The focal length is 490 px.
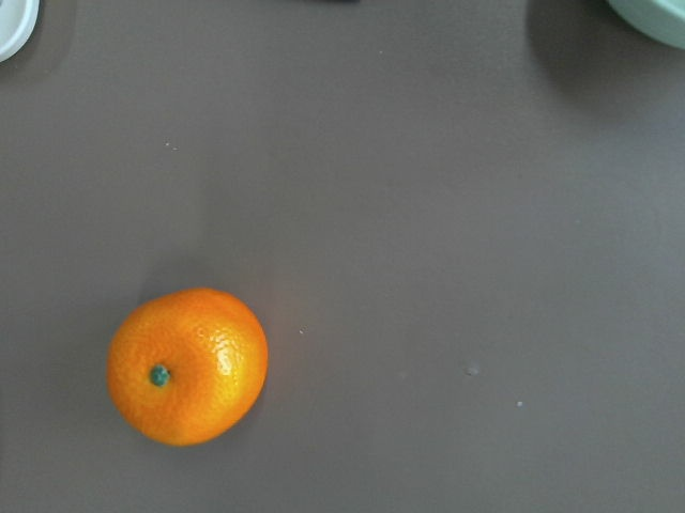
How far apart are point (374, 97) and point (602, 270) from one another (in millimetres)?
145

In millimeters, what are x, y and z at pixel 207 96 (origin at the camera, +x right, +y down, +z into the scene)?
(-75, -87, 273)

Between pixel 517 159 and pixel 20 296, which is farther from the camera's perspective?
pixel 20 296

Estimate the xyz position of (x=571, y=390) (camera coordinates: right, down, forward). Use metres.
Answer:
(0.114, 0.068, 0.247)

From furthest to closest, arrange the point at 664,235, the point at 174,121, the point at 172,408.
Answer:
the point at 174,121 > the point at 664,235 > the point at 172,408

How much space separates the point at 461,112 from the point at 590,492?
7.94 inches

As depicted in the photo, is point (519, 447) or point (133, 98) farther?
point (133, 98)

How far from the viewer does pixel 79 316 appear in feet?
0.924

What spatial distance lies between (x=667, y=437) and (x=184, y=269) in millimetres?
262

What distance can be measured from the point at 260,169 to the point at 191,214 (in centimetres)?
4.6

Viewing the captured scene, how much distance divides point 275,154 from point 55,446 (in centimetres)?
20.9

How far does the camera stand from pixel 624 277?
24.5 cm

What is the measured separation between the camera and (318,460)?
26.3 centimetres

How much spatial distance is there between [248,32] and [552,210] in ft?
0.613

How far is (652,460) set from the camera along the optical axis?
242mm

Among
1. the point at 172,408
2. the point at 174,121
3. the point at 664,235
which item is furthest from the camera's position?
the point at 174,121

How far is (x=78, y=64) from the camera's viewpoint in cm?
28.3

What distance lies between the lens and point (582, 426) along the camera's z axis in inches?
9.71

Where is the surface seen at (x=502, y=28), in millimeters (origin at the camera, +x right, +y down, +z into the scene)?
(81, -116, 253)

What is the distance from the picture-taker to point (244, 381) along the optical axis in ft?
0.739

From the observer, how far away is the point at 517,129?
0.825 feet

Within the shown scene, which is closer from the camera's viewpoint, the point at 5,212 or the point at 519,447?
the point at 519,447

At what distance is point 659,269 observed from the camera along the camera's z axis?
243mm
